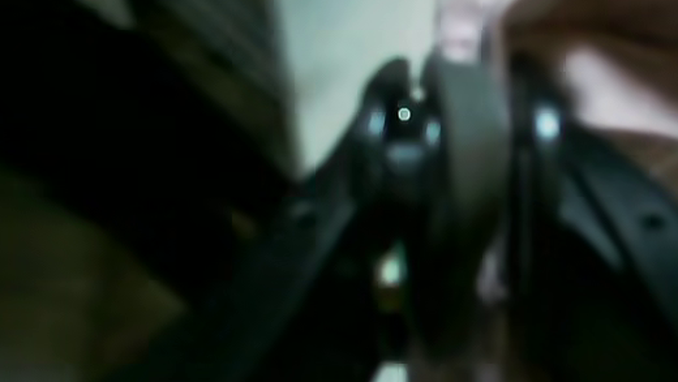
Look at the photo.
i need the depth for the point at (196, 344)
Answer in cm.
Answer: 7.1
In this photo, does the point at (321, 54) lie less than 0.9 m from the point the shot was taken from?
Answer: Yes
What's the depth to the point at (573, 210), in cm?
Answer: 8.3
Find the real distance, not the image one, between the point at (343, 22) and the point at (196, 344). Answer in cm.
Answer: 39.2
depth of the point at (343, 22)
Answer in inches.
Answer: 17.5
